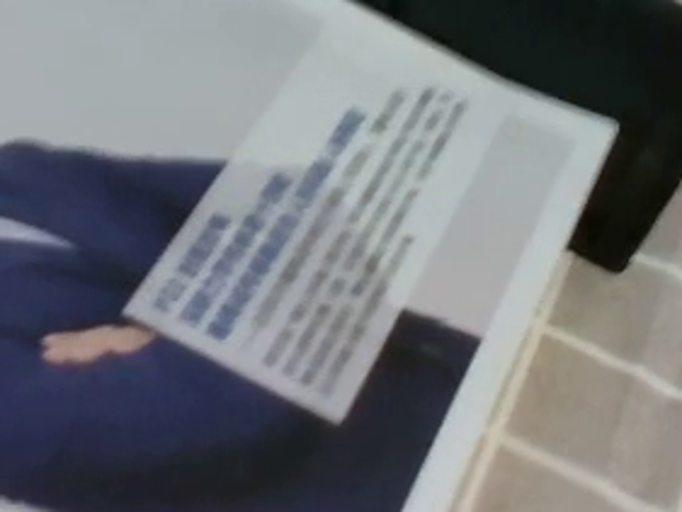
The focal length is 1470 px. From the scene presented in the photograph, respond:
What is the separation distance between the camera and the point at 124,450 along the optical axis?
289 mm

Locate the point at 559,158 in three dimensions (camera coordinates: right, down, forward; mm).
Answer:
(54, -24, 365)

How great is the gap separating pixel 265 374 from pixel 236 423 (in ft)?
0.044

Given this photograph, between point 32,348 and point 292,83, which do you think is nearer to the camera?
point 32,348

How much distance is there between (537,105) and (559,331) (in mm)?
61

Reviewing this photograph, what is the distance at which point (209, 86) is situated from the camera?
351mm

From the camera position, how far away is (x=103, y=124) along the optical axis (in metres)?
0.336

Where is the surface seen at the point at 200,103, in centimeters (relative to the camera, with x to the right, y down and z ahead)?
(-3.3, -3.6, 34.7)

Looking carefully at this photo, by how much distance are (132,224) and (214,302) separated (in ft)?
0.085

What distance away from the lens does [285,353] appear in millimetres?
311

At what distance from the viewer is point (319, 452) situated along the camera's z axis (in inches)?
11.79

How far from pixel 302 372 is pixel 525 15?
109 mm

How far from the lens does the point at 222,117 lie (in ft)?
1.135

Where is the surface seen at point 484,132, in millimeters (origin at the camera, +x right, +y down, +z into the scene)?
(35, -31, 364)

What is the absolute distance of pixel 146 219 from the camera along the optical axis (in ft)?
1.060

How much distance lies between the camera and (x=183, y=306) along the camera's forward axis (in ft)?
1.023

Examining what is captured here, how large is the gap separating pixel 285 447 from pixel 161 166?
0.245 feet

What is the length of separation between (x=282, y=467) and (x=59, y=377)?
0.048 meters

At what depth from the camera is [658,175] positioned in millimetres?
373

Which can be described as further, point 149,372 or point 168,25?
point 168,25

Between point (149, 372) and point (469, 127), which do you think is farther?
point (469, 127)
